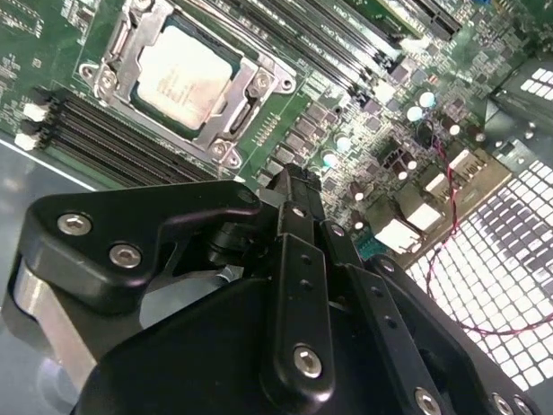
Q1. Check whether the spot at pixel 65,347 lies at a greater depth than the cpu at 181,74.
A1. No

